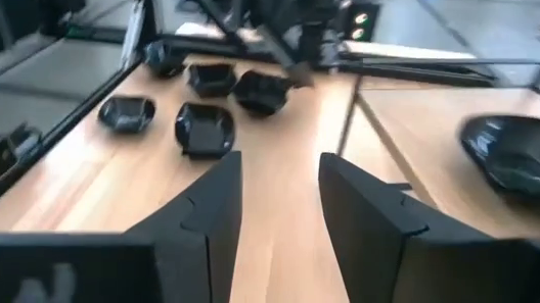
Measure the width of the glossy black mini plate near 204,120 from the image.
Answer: Approx. 9.0 cm
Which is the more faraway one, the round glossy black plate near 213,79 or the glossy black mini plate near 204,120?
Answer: The round glossy black plate
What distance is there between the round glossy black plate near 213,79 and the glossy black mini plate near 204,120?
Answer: Approx. 17.2 cm
